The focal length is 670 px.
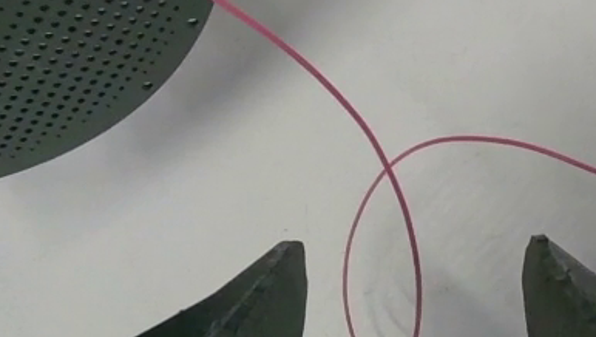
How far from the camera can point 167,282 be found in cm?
27.4

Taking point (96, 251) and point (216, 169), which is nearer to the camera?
point (216, 169)

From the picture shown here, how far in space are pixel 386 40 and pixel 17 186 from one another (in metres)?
0.198

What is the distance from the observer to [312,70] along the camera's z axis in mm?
260

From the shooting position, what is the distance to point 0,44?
199 mm

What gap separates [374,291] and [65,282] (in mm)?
150

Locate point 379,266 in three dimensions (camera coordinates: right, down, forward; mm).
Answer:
(28, 33, 223)

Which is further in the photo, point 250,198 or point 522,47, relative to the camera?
point 250,198

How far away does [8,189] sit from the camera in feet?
1.140

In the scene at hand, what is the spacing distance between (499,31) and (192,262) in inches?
5.72

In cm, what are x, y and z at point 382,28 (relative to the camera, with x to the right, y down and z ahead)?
(3.2, -5.3, 25.1)

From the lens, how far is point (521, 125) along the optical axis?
20.8 centimetres

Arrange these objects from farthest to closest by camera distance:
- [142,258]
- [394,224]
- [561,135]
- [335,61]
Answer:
[142,258] → [335,61] → [394,224] → [561,135]

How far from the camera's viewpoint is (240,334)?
0.096m

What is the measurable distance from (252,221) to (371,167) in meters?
0.052

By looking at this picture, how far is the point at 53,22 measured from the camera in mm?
198

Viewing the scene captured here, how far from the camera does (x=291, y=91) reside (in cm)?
26.7

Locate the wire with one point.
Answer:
(383, 262)
